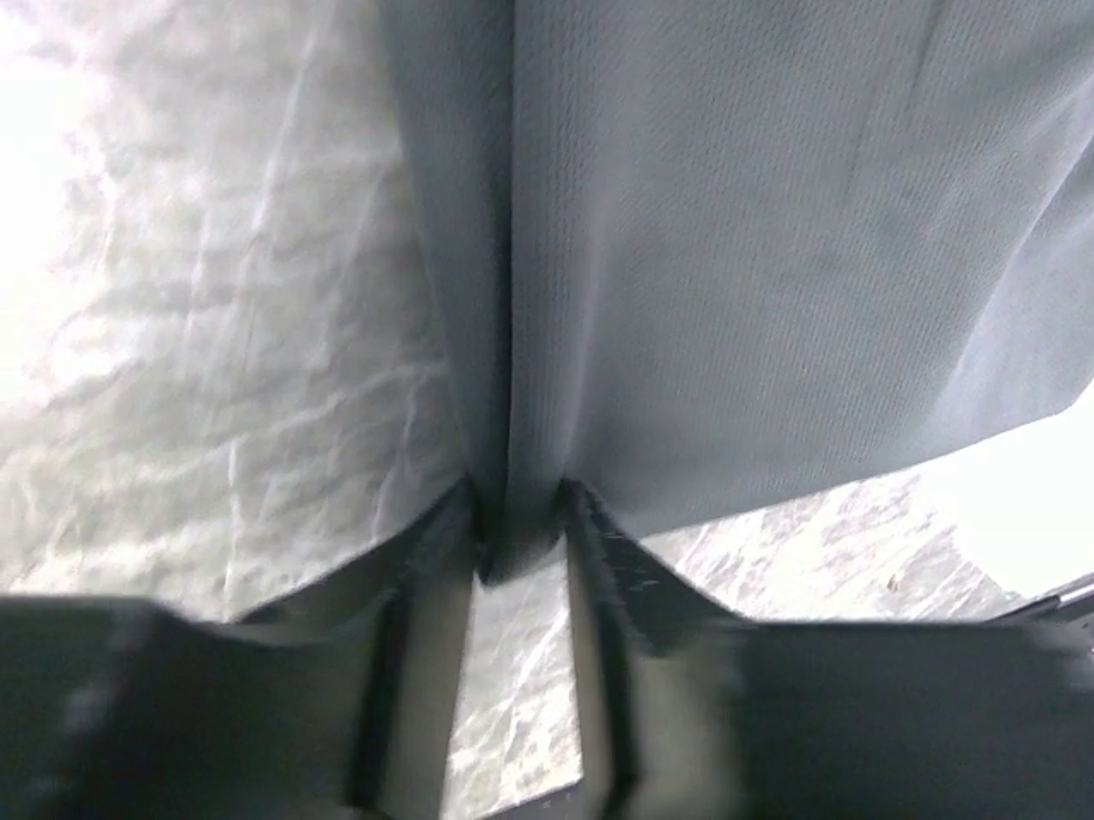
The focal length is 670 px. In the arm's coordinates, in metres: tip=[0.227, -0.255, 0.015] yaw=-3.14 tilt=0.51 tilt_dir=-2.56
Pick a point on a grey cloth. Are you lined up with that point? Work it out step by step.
Grey cloth: at (783, 240)
Going straight down, the gripper lands at: (518, 493)
Error right in the picture ≈ 0.060 m
Error up in the picture ≈ 0.050 m
Picture right, in the arm's axes = (cos(yaw), sin(yaw)) = (cos(-3.14), sin(-3.14)) = (-1.000, -0.002)
Picture up, in the arm's axes = (-sin(yaw), cos(yaw)) = (0.002, -1.000)
Move = error right · picture right + error up · picture up = 0.060 · (-1.000, -0.002) + 0.050 · (0.002, -1.000) = (-0.060, -0.050) m
Goal = tip + move = (0.227, -0.255) + (-0.060, -0.050) = (0.167, -0.305) m
Length of the move = √((-0.060)² + (-0.050)²) = 0.078 m
Lined up (within 0.02 m)? 0.078 ≥ 0.02, so no
